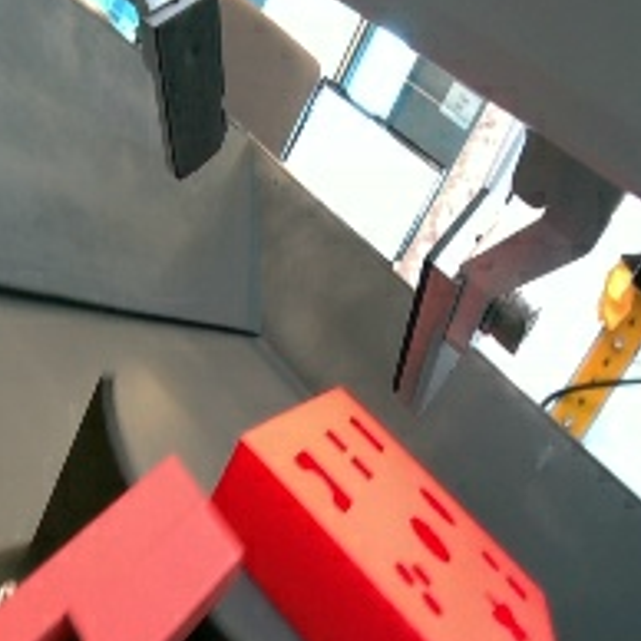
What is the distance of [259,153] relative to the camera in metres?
0.698

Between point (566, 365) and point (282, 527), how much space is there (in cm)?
184.8

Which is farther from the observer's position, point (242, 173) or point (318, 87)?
point (318, 87)

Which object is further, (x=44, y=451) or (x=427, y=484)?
(x=427, y=484)

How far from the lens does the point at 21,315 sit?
1.101 ft

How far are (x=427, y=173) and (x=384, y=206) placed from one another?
0.645 ft

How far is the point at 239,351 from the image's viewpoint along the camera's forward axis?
22.28 inches

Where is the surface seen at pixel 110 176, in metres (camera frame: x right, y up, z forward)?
(-0.186, 0.096, 0.445)

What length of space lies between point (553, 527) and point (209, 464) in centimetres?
35.8

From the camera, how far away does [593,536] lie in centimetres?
51.5

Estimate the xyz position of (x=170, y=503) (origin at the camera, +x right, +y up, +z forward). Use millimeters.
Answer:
(-52, -48, 174)

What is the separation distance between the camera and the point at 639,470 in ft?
5.898

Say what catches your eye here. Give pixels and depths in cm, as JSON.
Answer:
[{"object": "fixture", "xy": [90, 474], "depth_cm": 19.6}, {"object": "board", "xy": [404, 556], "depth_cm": 33.1}, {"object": "block", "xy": [74, 622], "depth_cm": 14.7}]

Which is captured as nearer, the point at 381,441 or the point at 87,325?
the point at 87,325

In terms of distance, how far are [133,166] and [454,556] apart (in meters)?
0.376

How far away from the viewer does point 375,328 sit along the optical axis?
61.3cm

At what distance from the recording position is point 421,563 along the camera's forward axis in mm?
341

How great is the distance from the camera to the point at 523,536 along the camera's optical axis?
20.89 inches
